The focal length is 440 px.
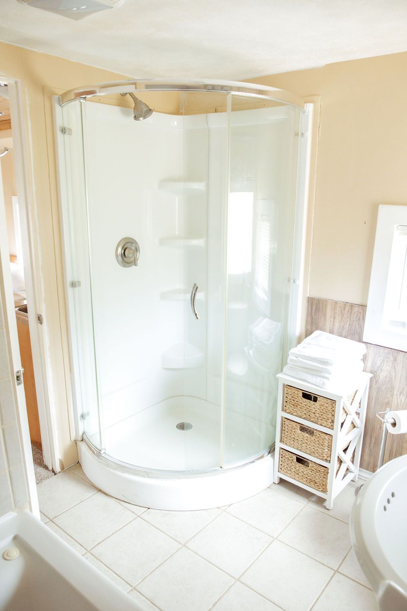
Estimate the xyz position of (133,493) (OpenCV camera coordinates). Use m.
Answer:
(-0.36, 0.98, 2.26)

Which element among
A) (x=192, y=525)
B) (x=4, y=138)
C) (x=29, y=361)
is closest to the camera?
(x=192, y=525)

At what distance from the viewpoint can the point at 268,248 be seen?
230 cm

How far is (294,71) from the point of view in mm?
2391

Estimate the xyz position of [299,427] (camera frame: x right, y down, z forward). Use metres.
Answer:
(0.51, 0.64, 2.28)

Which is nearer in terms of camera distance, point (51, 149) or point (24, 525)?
point (24, 525)

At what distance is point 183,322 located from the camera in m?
2.73

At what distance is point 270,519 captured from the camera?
87.0 inches

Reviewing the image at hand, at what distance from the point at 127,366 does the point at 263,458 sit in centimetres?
101

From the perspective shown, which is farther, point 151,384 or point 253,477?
point 151,384

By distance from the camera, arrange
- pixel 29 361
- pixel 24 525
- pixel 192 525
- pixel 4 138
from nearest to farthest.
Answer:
pixel 24 525, pixel 192 525, pixel 29 361, pixel 4 138

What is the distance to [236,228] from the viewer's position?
214 cm

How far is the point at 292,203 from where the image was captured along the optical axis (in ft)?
7.90

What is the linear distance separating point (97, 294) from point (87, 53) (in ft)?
4.02

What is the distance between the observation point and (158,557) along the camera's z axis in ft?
6.49

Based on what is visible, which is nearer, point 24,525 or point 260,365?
point 24,525

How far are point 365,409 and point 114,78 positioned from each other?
2328mm

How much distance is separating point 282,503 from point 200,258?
140cm

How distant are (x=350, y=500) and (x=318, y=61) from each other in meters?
2.31

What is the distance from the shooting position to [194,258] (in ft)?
8.25

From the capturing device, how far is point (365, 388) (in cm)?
232

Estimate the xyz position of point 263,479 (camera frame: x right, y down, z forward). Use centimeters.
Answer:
(34, 97, 241)

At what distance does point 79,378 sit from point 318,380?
1.35 meters
